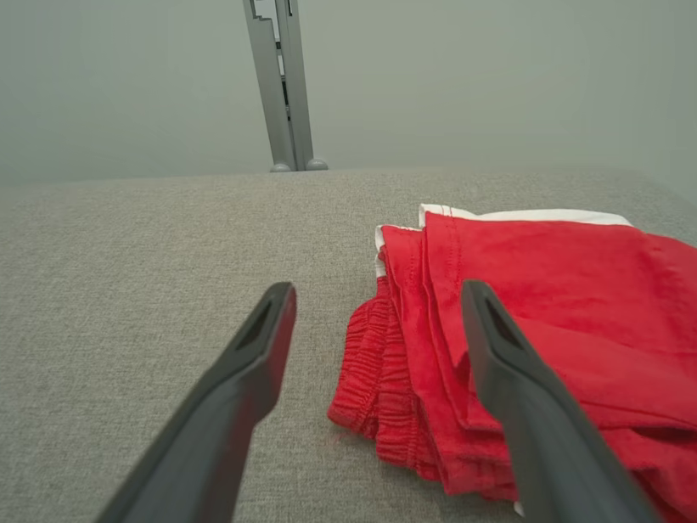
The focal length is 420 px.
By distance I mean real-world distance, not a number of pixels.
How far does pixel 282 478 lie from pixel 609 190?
0.357m

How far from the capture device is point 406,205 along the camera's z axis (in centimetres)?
34.7

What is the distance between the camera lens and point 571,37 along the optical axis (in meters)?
0.571

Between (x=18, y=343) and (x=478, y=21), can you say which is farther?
(x=478, y=21)

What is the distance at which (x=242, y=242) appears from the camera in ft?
1.001

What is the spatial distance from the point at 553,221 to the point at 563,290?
47 millimetres

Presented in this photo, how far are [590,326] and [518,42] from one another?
1.768 ft

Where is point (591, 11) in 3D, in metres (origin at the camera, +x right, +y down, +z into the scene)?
(0.331, -0.342, 0.547)

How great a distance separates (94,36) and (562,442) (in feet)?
2.292

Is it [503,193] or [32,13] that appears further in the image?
[32,13]

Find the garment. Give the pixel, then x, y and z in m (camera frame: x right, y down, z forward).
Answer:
[584, 347], at (0.086, 0.031, 0.149)

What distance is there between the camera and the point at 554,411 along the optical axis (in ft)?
0.228

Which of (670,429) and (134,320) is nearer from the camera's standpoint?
(670,429)

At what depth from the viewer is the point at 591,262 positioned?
0.204m

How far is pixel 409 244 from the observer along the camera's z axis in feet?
0.716

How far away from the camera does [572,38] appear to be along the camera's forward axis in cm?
57.1

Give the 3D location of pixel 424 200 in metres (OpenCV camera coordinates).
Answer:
(0.065, -0.052, 0.352)

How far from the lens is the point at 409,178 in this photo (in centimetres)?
38.5
